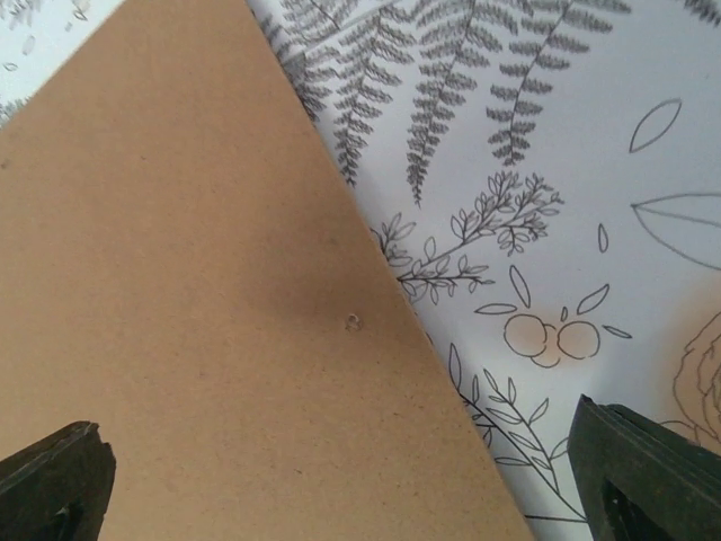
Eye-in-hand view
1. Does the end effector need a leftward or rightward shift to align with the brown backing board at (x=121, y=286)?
left
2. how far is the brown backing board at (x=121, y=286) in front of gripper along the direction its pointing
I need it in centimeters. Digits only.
6.1
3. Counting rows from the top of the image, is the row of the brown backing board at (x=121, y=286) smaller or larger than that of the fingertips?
smaller
